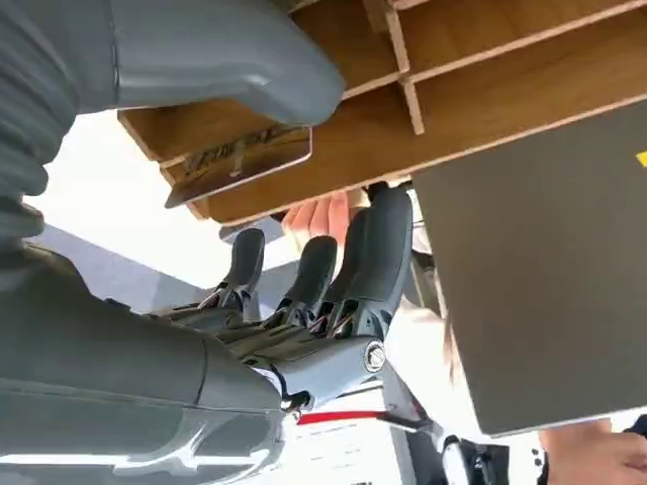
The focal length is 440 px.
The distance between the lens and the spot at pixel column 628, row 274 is 23.2 cm.
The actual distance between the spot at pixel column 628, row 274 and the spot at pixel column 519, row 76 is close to 13.8 cm.
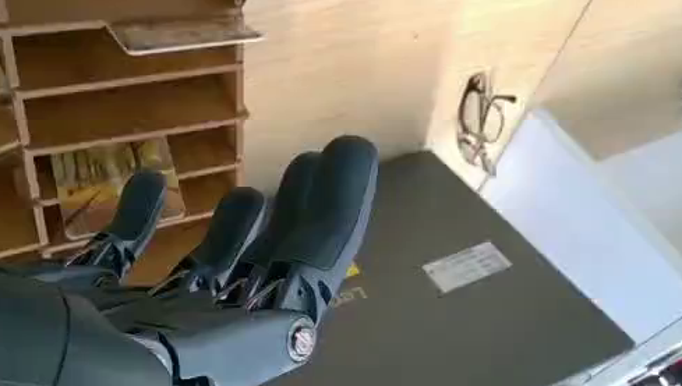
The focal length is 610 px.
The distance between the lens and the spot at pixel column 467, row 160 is 66.3 cm.
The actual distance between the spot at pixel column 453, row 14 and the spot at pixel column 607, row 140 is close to 43.1 cm.
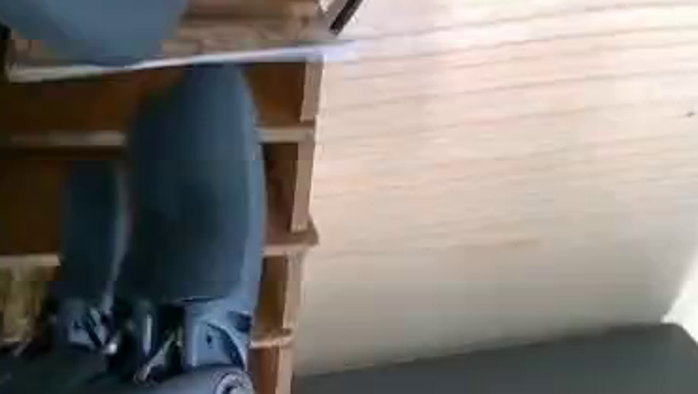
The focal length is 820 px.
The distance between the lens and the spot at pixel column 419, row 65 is 29.7 cm.
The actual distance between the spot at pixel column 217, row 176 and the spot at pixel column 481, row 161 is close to 22.2 cm.
